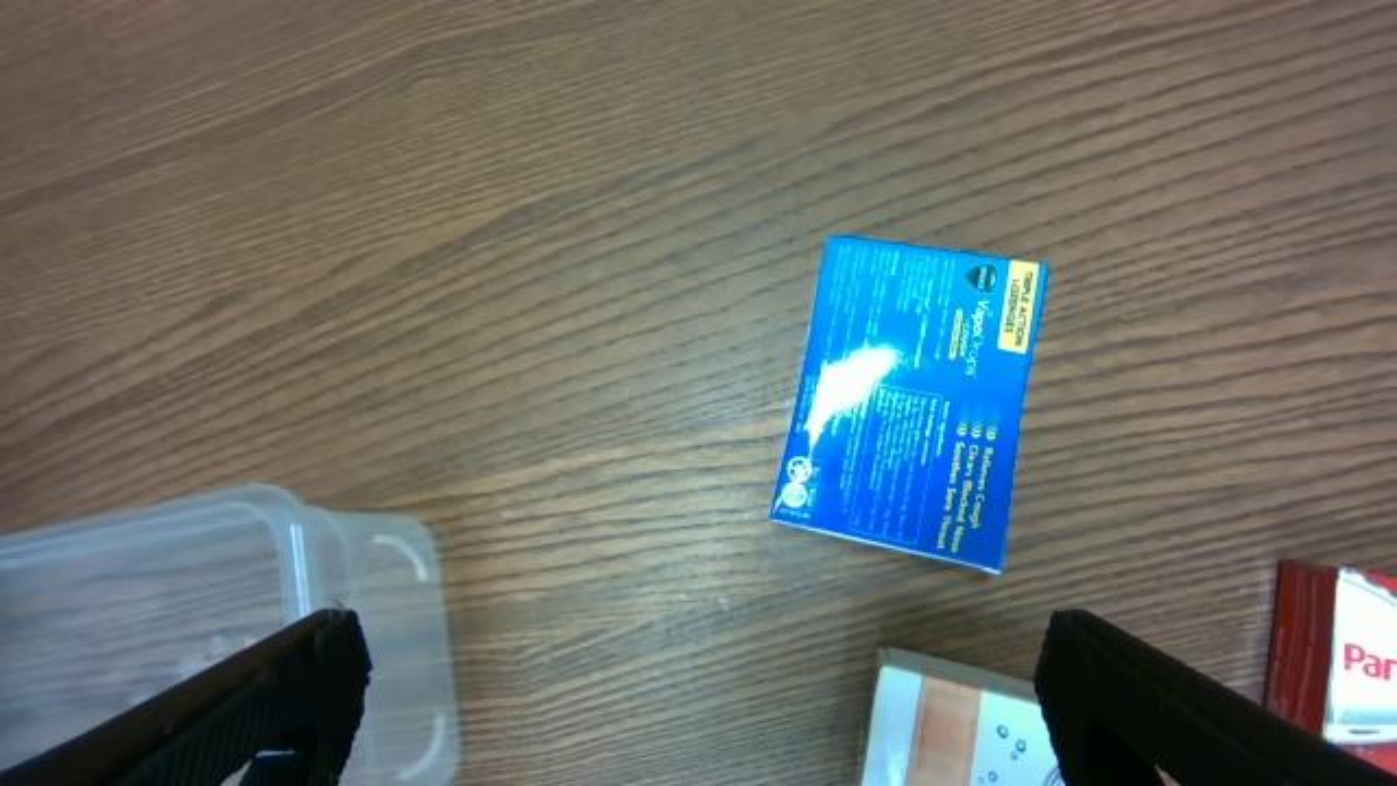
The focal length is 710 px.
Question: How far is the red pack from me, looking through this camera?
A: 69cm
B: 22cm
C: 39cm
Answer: B

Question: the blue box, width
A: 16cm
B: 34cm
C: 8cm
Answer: C

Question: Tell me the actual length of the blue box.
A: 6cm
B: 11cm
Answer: B

